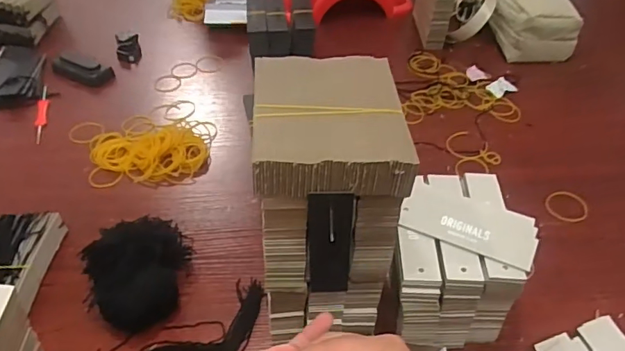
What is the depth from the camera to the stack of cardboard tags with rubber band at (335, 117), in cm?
36.0
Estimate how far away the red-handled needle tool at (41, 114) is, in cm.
73.4
